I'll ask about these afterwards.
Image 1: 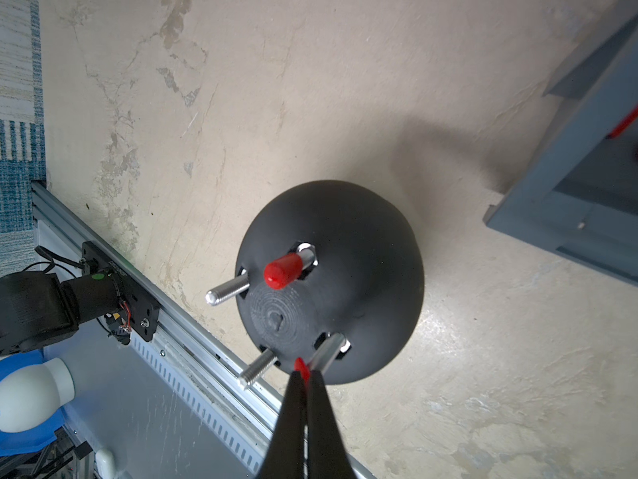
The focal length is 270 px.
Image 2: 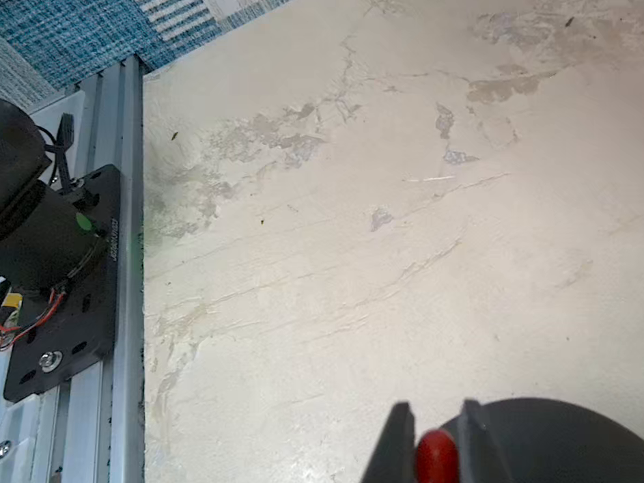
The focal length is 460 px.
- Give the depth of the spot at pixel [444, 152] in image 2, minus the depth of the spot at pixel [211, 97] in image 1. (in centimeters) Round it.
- 6 cm
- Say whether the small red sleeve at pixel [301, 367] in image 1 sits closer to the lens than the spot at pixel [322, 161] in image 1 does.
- yep
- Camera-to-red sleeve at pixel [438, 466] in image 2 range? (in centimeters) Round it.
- 9 cm
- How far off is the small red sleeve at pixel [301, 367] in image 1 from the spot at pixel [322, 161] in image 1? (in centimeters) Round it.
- 17 cm
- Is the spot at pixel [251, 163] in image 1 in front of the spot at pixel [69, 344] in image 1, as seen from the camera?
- yep
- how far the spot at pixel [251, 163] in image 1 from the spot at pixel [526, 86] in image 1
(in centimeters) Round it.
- 22 cm
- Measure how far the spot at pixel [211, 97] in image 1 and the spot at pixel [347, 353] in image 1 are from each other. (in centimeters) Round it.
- 27 cm
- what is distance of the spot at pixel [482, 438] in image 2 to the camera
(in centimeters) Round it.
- 8 cm
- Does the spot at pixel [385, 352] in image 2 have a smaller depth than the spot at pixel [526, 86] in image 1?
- nope
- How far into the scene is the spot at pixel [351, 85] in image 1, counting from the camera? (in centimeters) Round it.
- 21 cm
